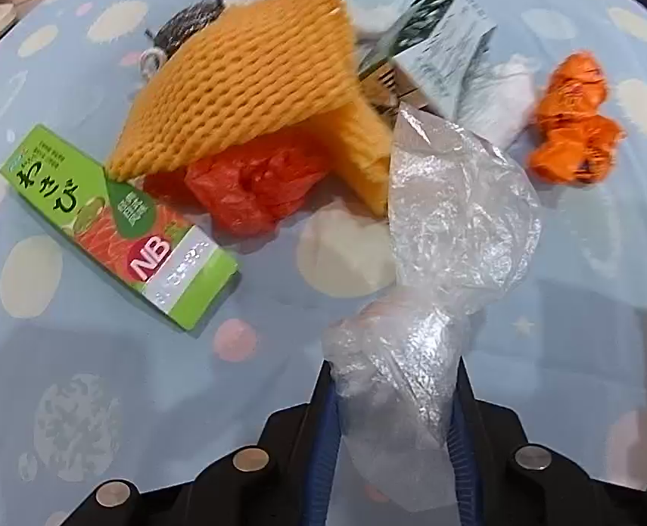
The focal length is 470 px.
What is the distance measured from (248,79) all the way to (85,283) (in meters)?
0.133

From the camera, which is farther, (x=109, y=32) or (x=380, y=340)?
(x=109, y=32)

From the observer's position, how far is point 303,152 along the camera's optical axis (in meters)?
0.202

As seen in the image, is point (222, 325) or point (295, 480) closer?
point (295, 480)

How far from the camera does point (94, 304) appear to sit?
0.702 feet

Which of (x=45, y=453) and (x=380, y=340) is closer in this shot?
(x=380, y=340)

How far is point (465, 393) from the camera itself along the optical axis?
9.7 cm

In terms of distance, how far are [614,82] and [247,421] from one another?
323 mm

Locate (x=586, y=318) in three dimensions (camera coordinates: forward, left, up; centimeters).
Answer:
(19.3, -12.3, -2.7)

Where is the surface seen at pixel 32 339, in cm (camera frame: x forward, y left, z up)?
(20.6, 15.3, -4.0)

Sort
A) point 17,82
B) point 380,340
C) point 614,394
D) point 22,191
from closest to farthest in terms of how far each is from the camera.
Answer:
point 380,340
point 614,394
point 22,191
point 17,82

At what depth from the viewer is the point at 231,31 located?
0.177 meters

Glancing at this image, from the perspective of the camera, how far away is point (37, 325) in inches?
8.26

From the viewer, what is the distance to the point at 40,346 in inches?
8.04

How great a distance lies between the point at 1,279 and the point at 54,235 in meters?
0.044

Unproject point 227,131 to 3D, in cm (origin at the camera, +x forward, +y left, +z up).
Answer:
(18.0, 4.0, 5.2)

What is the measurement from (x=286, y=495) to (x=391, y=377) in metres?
0.042

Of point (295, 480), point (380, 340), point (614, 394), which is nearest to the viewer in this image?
point (295, 480)

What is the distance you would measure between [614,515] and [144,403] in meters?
0.184

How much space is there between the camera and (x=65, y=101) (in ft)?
0.975

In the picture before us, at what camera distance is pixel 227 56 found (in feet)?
0.577

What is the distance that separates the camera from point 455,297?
114 mm

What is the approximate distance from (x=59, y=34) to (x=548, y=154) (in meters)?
0.428
